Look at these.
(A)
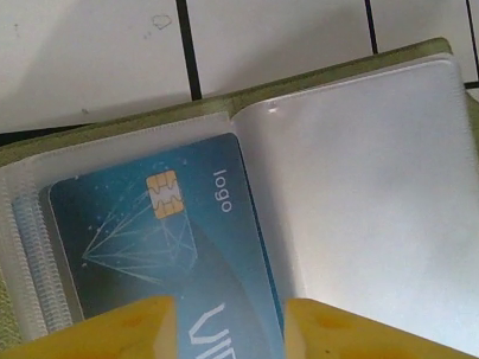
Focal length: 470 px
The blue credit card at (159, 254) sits 11.8 cm from the camera.
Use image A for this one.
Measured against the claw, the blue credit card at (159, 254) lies left.
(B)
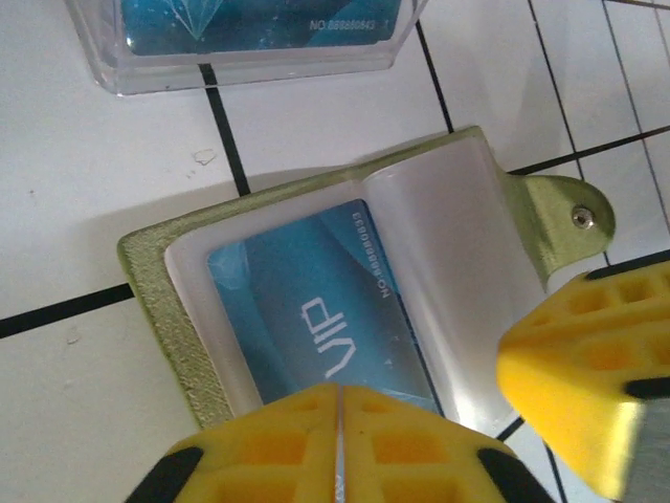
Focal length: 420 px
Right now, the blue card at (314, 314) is 2.5 cm from the gripper tips.
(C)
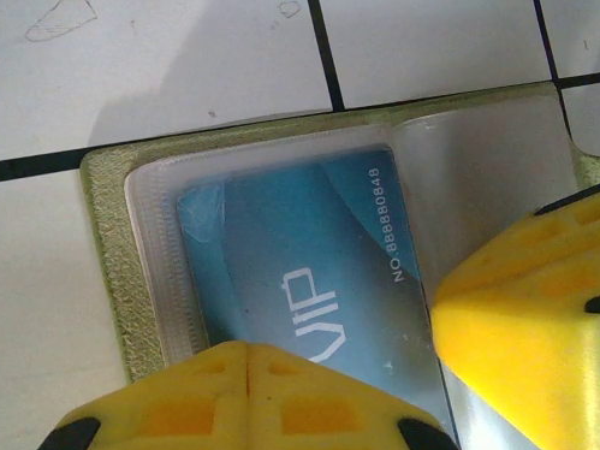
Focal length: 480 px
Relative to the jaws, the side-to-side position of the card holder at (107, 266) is 2.7 cm left.
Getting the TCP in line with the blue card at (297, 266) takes 1.2 cm right and 1.4 cm up.
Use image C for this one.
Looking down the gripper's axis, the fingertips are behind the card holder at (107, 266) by 1.0 cm.
